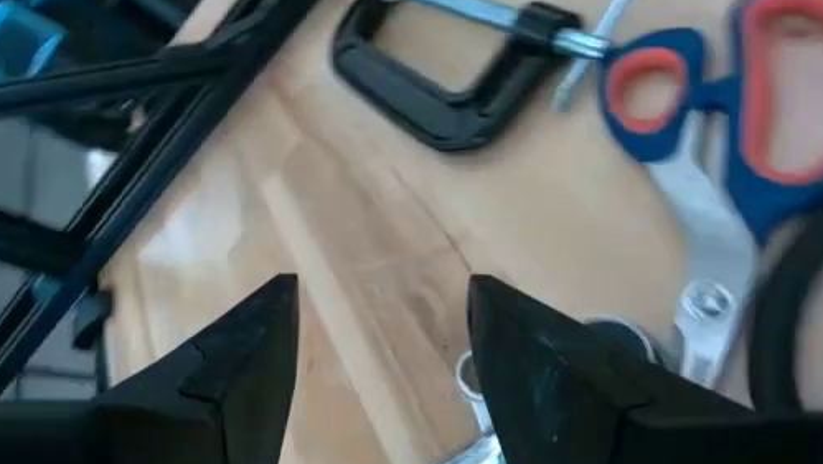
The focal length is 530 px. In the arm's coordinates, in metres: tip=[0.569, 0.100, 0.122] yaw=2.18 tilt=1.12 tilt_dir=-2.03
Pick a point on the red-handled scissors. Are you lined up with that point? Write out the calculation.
Red-handled scissors: at (731, 212)
Spot straight below the gripper: (603, 380)
Error right in the image: about 0.053 m
Error up in the image: about 0.042 m
Image right, in the arm's axes = (cos(yaw), sin(yaw)) = (cos(2.18), sin(2.18)) = (-0.572, 0.820)
Image up, in the arm's axes = (-sin(yaw), cos(yaw)) = (-0.820, -0.572)
Move = error right * image right + error up * image up = 0.053 * (-0.572, 0.820) + 0.042 * (-0.820, -0.572) = (-0.065, 0.019) m
Target = tip + move = (0.569, 0.100) + (-0.065, 0.019) = (0.504, 0.119) m
Distance to move = sqrt((-0.065)^2 + 0.019^2) = 0.068 m
Lined up (within 0.02 m)? 0.068 >= 0.02, so no
